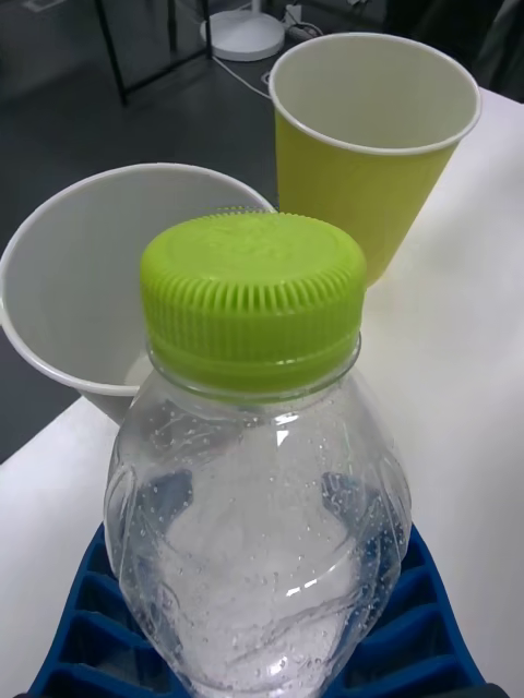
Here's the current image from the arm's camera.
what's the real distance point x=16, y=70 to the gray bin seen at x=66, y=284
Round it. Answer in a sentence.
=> My estimate is 256 centimeters.
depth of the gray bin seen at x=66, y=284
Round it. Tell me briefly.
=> 37 centimeters or so.
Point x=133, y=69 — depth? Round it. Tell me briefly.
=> About 212 centimeters.
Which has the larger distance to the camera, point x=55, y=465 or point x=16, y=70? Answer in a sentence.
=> I think point x=16, y=70.
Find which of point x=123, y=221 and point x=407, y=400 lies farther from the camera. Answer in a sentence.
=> Point x=407, y=400, it's more distant.
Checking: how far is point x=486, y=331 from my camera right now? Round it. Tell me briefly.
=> 56 centimeters from the camera.
